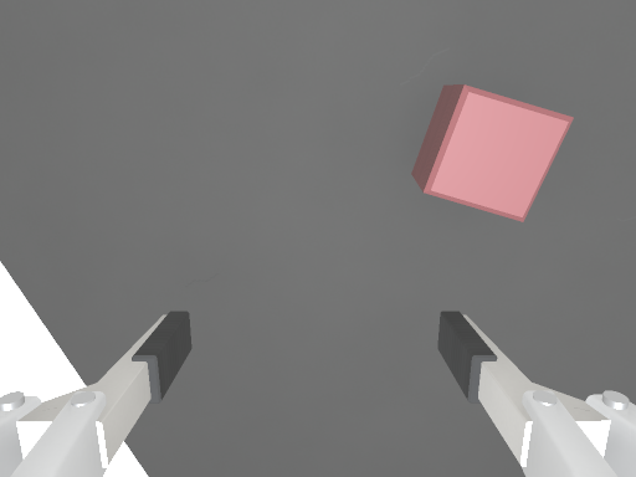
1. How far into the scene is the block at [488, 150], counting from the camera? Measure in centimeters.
10.9 cm.
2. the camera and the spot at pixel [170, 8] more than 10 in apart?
No.
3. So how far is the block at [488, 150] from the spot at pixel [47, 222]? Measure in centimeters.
15.9 cm.
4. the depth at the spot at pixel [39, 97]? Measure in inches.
5.7 in.
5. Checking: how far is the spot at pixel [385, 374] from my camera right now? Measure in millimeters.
171 mm.
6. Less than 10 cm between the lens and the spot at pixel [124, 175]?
No.
